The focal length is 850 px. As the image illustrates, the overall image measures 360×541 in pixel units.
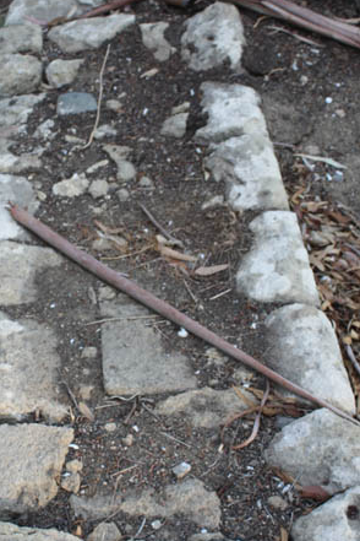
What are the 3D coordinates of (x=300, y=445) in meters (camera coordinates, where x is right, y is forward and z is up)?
(0.30, 2.12, -0.43)

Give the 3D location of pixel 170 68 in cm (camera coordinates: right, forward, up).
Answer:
(-4, 334, 78)

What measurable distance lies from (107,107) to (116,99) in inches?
2.2

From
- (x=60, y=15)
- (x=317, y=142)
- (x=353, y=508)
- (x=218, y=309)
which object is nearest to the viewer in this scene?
(x=353, y=508)

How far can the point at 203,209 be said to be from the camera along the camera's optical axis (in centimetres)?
278

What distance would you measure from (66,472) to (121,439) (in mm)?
168

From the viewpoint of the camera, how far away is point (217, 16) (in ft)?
11.2

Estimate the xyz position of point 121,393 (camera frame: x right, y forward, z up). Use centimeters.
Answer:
(-16, 228, -33)

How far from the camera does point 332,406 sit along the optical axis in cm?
222

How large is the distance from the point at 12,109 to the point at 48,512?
1716 millimetres

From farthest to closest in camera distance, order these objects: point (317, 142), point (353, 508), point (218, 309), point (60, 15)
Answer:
point (60, 15) → point (317, 142) → point (218, 309) → point (353, 508)

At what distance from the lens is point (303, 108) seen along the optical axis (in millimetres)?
3208

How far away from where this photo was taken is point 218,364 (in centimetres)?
233

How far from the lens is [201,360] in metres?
2.35

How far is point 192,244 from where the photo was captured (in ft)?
8.77

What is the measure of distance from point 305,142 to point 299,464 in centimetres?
138

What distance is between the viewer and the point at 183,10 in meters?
3.59

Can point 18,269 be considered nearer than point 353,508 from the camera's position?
No

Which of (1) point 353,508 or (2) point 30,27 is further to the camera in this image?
(2) point 30,27

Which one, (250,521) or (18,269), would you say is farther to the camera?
(18,269)

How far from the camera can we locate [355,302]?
2660mm

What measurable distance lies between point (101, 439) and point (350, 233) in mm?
1163

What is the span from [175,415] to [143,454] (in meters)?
0.14
